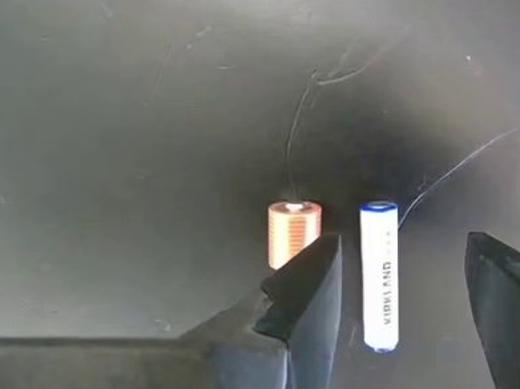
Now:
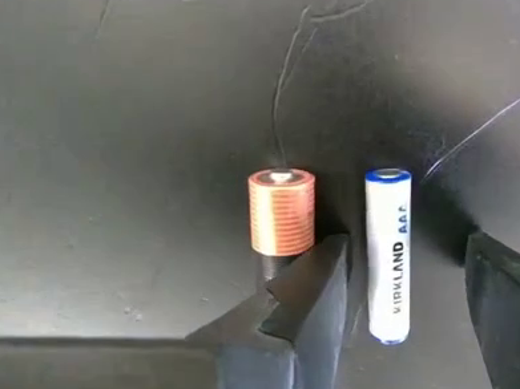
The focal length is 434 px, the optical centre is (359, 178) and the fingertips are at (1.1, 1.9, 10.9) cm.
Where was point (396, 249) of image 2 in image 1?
[385, 267]
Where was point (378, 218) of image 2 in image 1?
[370, 241]
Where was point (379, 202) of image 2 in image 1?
[370, 228]
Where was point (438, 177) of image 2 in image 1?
[421, 207]
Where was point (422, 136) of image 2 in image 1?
[407, 174]
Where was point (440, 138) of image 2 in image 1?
[422, 176]
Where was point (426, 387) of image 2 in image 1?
out of view
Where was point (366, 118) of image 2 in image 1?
[362, 160]
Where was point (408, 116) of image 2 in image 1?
[396, 158]
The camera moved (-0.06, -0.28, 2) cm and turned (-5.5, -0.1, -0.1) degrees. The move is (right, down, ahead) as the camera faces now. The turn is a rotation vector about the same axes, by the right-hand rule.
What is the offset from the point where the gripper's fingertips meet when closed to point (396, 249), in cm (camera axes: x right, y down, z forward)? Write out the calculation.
Match in image 1: (385, 267)
Lens distortion: small
With the camera's turn undone = (385, 267) rotated by (5.5, 0.1, 0.1) degrees = (385, 224)
Shift in y = 224 - 249 = -25 px
Pixels from centre = 224 - 178 = 46 px
Depth = (focal length * move down - pixels from centre * move ahead) / shift = (434 * (-0.28) - 46 * 2) / (-25) = (-121.52 - 92) / (-25) = -213.52 / (-25) = 8.5 cm
Right of the camera = (x - centre x) * depth / focal length = (396 - 359) * 8.5 / 434 = 0.7 cm
Down from the camera = (y - centre y) * depth / focal length = (249 - 178) * 8.5 / 434 = 1.4 cm
From the fingertips = (right, down, depth) - fingertips = (0.7, 1.4, 8.5) - (1.1, 1.9, 10.9) = (-0.4, -0.5, -2.4) cm
If I closed now, would that point be between the fingertips? maybe
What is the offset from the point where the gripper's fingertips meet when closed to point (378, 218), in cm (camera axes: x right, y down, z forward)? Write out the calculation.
Match in image 1: (370, 241)
Lens distortion: small
With the camera's turn undone = (370, 241) rotated by (5.5, 0.1, 0.1) degrees = (371, 199)
Shift in y = 199 - 218 = -19 px
Pixels from centre = 199 - 178 = 21 px
Depth = (focal length * move down - pixels from centre * move ahead) / shift = (434 * (-0.28) - 21 * 2) / (-19) = (-121.52 - 42) / (-19) = -163.52 / (-19) = 8.6 cm
Right of the camera = (x - centre x) * depth / focal length = (378 - 359) * 8.6 / 434 = 0.4 cm
Down from the camera = (y - centre y) * depth / focal length = (218 - 178) * 8.6 / 434 = 0.8 cm
From the fingertips = (right, down, depth) - fingertips = (0.4, 0.8, 8.6) - (1.1, 1.9, 10.9) = (-0.7, -1.1, -2.3) cm
If I closed now, would that point be between the fingertips? maybe
